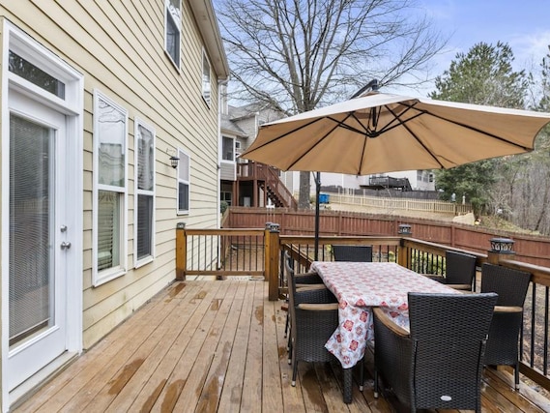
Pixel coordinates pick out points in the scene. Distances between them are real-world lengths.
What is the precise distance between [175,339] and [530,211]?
68.9ft

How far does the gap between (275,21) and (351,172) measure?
475 inches

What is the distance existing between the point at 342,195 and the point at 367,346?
810 inches

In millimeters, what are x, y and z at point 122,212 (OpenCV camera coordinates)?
(-1586, 60, 3431)

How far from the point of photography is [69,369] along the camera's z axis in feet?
8.01

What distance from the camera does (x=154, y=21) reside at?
14.2 feet

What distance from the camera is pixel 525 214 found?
1839cm

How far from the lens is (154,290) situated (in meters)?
4.39

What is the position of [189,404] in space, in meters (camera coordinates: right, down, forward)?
(-0.53, 1.23, 2.07)

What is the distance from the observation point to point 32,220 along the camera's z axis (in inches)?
85.2

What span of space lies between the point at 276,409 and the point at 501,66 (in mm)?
20296

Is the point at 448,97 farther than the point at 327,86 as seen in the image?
Yes

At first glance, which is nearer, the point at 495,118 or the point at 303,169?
the point at 495,118

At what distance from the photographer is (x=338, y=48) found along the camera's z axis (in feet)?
46.2

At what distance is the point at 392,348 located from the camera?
198 centimetres

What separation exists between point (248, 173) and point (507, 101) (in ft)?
41.6

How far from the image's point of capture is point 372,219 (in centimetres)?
1227

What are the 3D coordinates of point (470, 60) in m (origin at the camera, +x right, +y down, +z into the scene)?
(9.90, -7.41, 17.33)

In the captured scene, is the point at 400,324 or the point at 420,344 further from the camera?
the point at 400,324

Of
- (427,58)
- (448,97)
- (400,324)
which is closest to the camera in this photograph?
(400,324)

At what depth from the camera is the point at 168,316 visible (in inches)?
145

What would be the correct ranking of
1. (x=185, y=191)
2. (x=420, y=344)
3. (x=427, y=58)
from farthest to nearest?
(x=427, y=58) > (x=185, y=191) > (x=420, y=344)

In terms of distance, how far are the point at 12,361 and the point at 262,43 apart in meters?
14.4
